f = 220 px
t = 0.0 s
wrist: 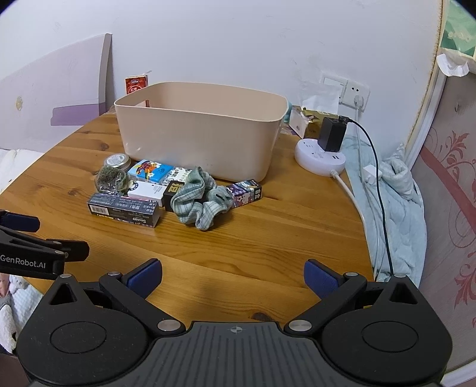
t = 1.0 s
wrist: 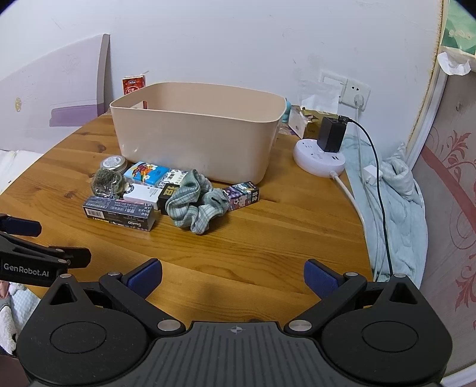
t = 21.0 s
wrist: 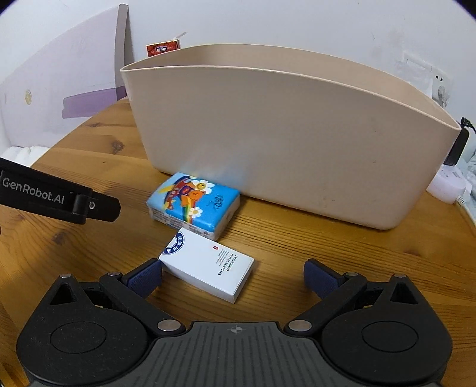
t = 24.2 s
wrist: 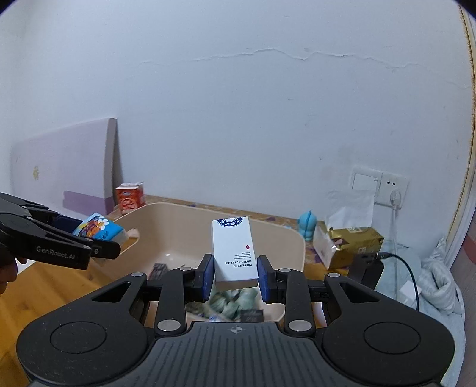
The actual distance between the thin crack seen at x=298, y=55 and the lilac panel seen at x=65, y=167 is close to ninety-nine centimetres.
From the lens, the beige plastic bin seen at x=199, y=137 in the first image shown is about thirty centimetres away.
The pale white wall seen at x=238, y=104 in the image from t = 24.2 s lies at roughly fifty-four centimetres from the camera.
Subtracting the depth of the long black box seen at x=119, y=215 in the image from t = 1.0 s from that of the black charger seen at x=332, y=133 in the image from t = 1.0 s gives thirteen centimetres.
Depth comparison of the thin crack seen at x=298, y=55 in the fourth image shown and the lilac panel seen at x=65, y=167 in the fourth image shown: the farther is the lilac panel.
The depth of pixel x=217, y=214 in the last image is thirty-seven centimetres.
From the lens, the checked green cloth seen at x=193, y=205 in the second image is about twenty-six centimetres away.
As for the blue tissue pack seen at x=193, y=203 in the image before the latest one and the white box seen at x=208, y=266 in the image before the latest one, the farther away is the blue tissue pack.
